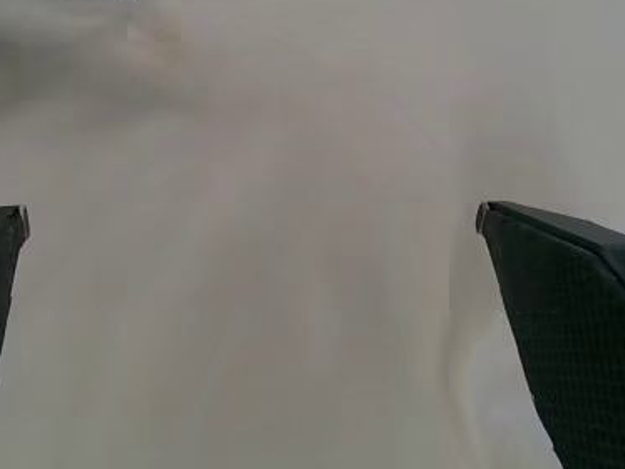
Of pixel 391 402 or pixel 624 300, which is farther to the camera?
pixel 391 402

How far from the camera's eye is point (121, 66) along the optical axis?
32.8 centimetres

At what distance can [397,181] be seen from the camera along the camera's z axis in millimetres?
289

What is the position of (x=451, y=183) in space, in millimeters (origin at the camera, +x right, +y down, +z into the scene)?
(59, -23, 294)

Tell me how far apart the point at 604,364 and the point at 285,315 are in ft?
0.491

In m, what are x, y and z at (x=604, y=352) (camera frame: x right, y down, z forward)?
(0.031, 0.013, 0.077)

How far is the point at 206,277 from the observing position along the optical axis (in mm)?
228

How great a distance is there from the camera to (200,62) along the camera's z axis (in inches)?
13.52

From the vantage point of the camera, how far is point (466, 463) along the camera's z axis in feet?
0.632

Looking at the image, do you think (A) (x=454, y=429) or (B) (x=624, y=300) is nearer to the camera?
(B) (x=624, y=300)

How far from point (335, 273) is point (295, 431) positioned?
2.56 inches

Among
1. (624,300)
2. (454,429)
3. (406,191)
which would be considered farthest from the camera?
(406,191)

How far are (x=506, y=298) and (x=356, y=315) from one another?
127mm

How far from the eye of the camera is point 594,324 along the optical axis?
79mm

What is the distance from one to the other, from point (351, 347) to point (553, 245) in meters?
0.135

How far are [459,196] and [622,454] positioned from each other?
21.8 cm

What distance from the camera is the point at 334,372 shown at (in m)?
0.208

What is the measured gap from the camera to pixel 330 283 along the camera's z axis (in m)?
0.235

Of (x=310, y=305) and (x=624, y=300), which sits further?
(x=310, y=305)

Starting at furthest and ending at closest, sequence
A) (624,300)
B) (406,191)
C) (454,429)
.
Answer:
(406,191) → (454,429) → (624,300)

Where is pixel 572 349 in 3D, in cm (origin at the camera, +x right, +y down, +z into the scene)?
(3.0, 1.3, 8.3)

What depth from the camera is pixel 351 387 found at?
20.5cm

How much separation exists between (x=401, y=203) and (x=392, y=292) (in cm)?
5.3
